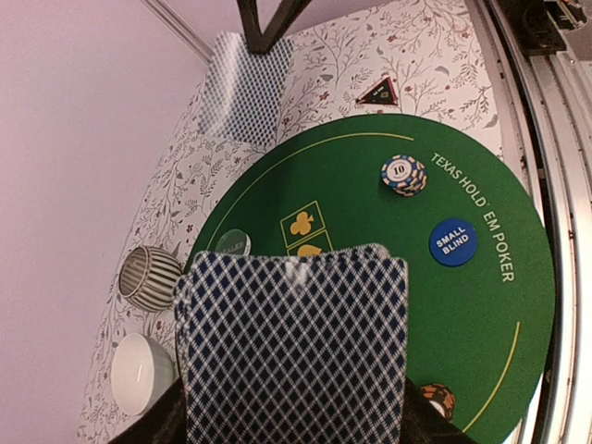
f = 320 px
i need the depth for the blue button disc at pixel (452, 241)
Tell me briefly. Close to 27.5 centimeters.
Depth reading at the spot at pixel (566, 195)? Answer in a sentence. It's 22.8 centimeters away.
How far away from the viewer does the red-black triangle at pixel (378, 91) sit? Tell me briefly. About 41.6 centimeters.
what depth is the spot at pixel (413, 400) at
Answer in a sentence. It's roughly 6.6 centimeters from the lens.
What's the distance between the red-black triangle at pixel (378, 91) and the blue button disc at pixel (452, 241)? Tell me briefly. ~25.0 centimeters
What's the distance from my viewpoint to the spot at pixel (549, 337)? Answer in a sentence. The spot at pixel (549, 337) sits about 19.2 centimeters away.
I need to know which is nearer the camera, the spot at pixel (388, 168) or the spot at pixel (478, 409). Answer in a sentence. The spot at pixel (478, 409) is in front.
